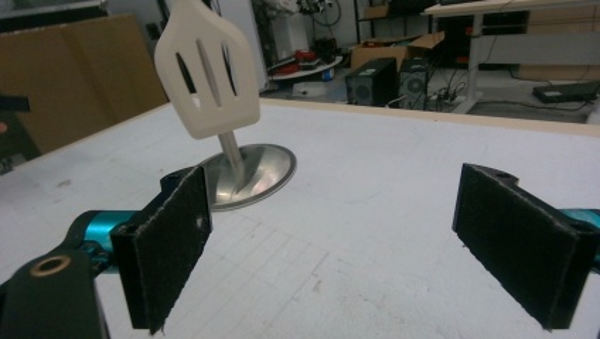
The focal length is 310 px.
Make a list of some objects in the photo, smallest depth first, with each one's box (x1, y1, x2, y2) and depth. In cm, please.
white desk: [0, 100, 600, 339]; 24.5 cm
beige slotted spatula: [154, 0, 296, 210]; 28.8 cm
round metal stand: [202, 140, 297, 212]; 36.3 cm
white desk: [425, 0, 600, 113]; 144.7 cm
cardboard box: [518, 6, 600, 81]; 153.4 cm
cardboard box: [0, 16, 167, 154]; 163.1 cm
black electronic device: [399, 58, 429, 110]; 164.9 cm
black electronic device: [532, 81, 600, 103]; 168.3 cm
black electronic device: [345, 58, 398, 106]; 169.3 cm
cardboard box: [351, 32, 444, 71]; 237.7 cm
black electronic device: [313, 38, 337, 64]; 318.0 cm

